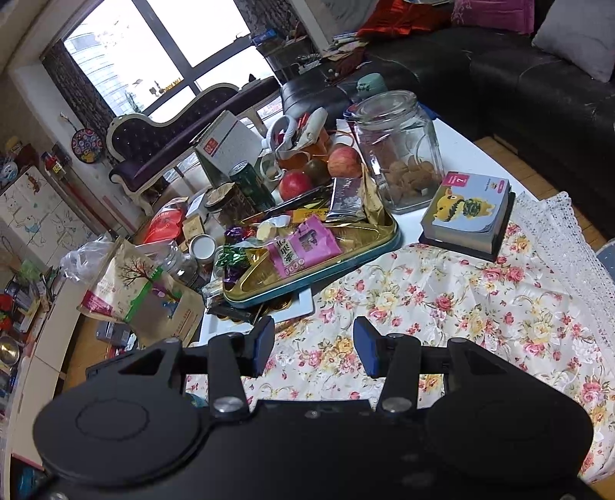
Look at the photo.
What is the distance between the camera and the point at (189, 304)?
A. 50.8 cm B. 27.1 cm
A
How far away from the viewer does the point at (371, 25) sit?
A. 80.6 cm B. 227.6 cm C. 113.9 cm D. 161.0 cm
C
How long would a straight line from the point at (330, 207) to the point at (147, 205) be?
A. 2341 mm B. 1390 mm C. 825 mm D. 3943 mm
A
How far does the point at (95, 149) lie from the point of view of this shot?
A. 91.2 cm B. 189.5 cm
B
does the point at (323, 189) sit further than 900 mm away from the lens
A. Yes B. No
B
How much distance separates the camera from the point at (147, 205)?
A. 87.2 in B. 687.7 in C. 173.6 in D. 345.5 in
A
